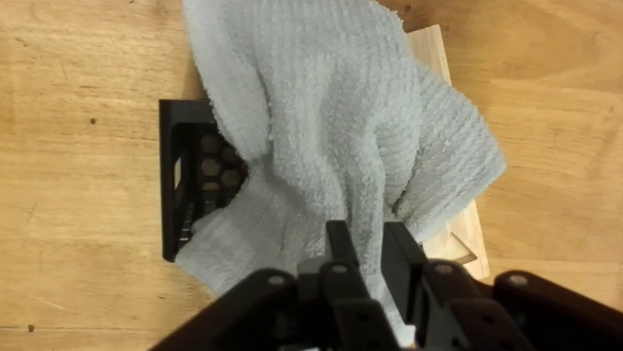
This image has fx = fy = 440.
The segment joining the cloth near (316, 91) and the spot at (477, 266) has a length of 10.5 inches.
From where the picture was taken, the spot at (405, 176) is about 8.1 inches away.
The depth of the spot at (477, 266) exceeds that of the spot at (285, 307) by 10.7 inches.
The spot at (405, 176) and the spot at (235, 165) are 6.3 inches apart.
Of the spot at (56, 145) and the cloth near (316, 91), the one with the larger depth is the spot at (56, 145).
